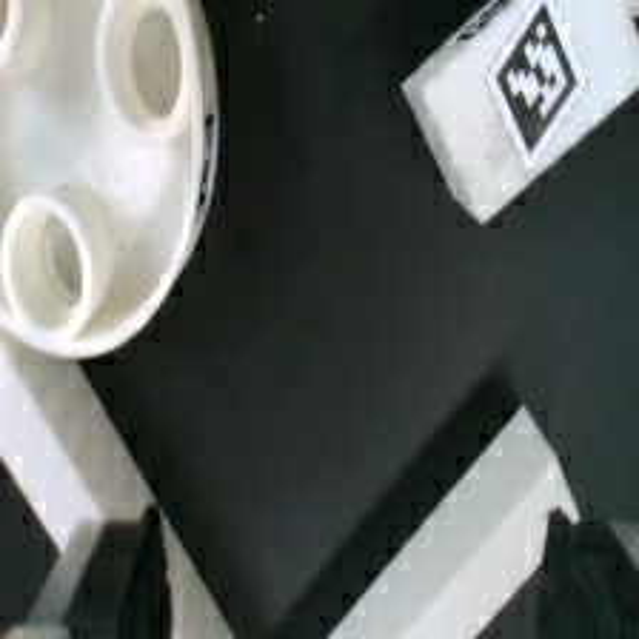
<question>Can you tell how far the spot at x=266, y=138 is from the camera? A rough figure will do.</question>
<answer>19 cm</answer>
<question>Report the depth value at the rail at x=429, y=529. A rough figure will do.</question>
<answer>21 cm</answer>
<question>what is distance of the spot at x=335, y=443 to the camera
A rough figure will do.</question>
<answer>21 cm</answer>
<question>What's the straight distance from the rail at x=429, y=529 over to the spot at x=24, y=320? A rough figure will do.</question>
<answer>18 cm</answer>
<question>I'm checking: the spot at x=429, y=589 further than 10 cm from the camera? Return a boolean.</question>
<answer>true</answer>
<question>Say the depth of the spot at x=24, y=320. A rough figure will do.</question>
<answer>17 cm</answer>
